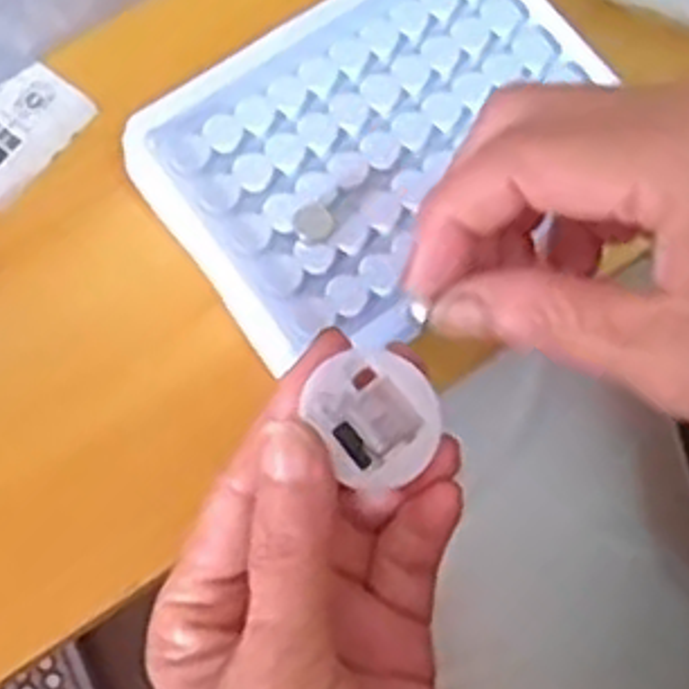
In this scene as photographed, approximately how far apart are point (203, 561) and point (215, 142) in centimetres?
13.0

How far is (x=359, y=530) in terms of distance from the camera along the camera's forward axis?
12.71 inches

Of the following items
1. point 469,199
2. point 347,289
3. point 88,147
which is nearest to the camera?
point 469,199

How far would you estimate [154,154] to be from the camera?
36.4 cm

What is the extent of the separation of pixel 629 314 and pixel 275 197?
0.416 ft

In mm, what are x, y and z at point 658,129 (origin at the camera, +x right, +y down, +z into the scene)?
(62, -43, 250)

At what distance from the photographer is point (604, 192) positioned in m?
0.26

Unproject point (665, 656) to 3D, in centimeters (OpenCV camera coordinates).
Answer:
(10.1, 9.8, 41.4)

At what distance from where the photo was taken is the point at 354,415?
298mm

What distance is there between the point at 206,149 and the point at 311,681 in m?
0.16

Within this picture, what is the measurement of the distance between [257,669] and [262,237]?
132mm

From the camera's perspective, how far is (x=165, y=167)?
1.196 ft

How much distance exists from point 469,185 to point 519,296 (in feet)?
0.09

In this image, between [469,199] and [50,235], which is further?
[50,235]

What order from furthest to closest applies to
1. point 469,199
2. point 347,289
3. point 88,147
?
point 88,147 > point 347,289 > point 469,199

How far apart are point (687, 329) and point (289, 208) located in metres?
0.14

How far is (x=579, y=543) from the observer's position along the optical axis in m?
0.41

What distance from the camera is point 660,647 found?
41.4 cm

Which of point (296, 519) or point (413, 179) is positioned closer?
point (296, 519)

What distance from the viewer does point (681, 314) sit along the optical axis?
0.865 ft

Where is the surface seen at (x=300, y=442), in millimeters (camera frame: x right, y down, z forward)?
(-10, 21, 280)

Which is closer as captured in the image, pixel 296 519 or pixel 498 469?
pixel 296 519

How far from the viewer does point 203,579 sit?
0.30 m
